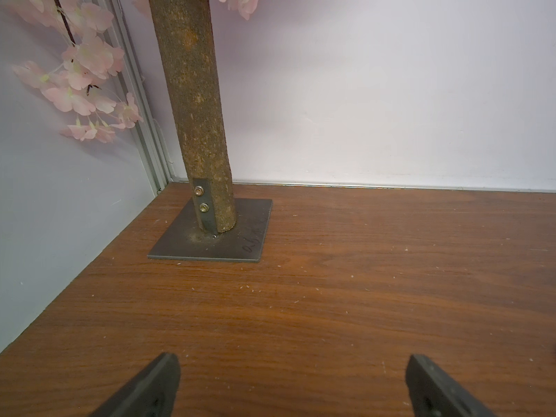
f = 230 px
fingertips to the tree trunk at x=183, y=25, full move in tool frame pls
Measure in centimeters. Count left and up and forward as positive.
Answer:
9.3, 14.0, 19.0
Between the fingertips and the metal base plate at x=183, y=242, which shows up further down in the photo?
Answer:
the fingertips
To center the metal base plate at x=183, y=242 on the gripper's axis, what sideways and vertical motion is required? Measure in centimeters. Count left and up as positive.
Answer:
14.5, -7.4
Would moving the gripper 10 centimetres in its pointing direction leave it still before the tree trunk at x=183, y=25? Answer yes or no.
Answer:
yes
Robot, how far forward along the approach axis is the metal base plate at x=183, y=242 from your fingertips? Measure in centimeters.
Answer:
20.7
